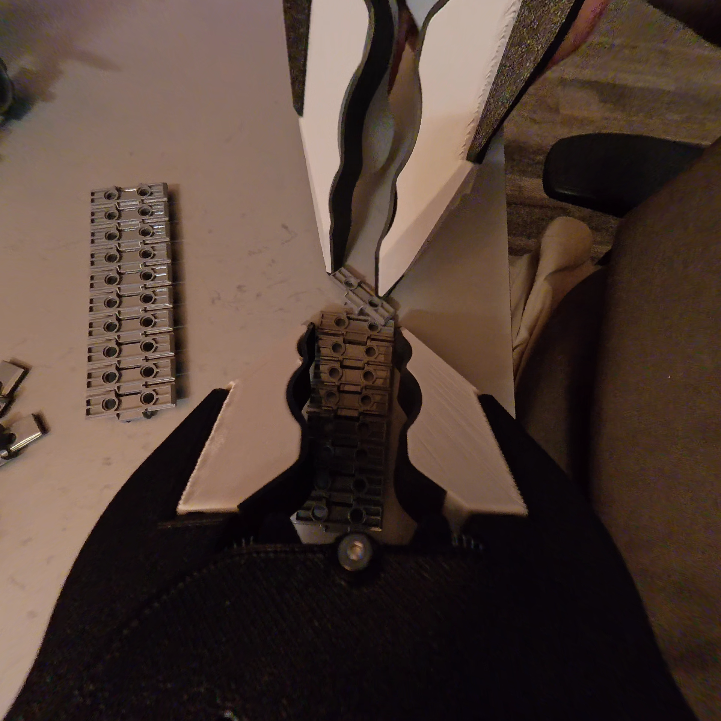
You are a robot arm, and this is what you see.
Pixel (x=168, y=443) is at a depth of 7.5 cm.
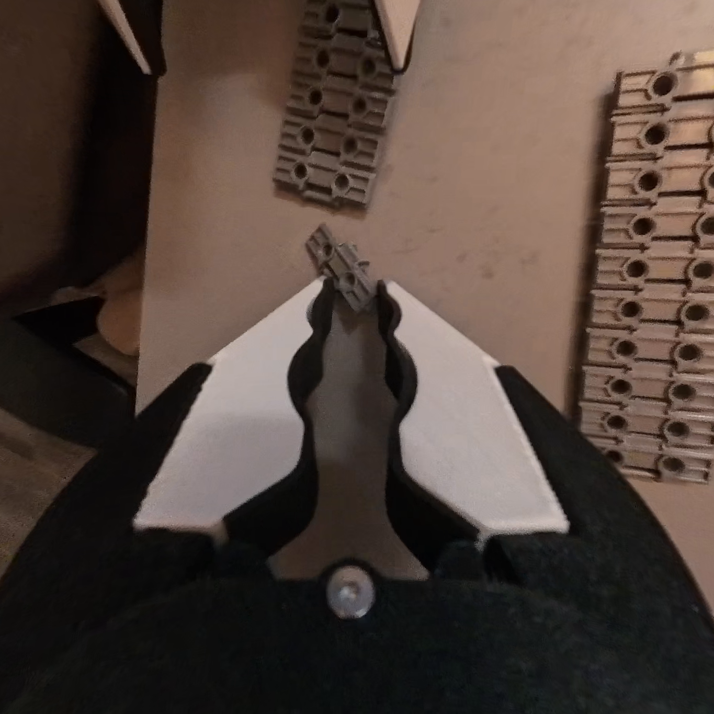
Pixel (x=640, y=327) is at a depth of 12.6 cm.
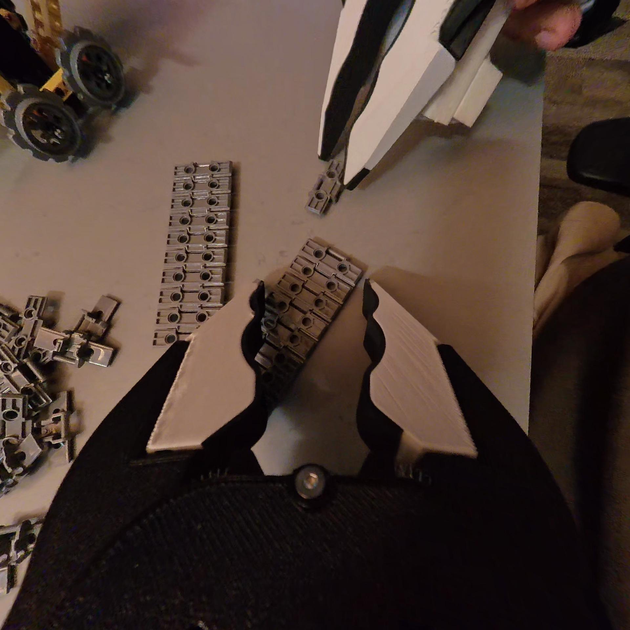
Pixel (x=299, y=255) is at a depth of 15.3 cm.
